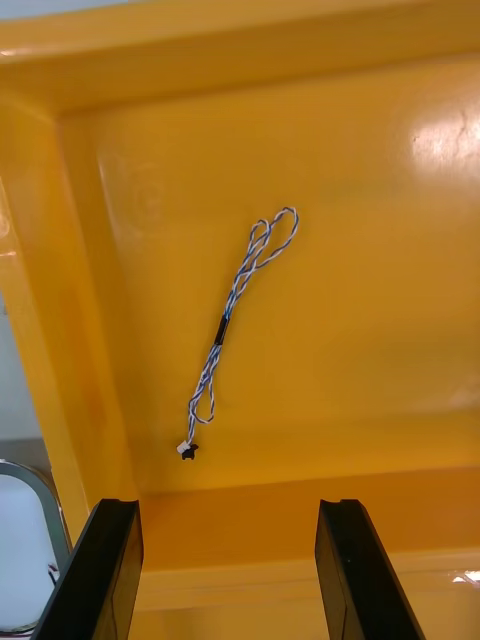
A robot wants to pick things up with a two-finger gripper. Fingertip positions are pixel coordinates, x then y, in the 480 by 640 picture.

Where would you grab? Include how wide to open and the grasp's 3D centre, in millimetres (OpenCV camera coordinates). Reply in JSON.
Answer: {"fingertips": [[162, 447], [211, 451]], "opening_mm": 35, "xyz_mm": [-32, 94, 286]}

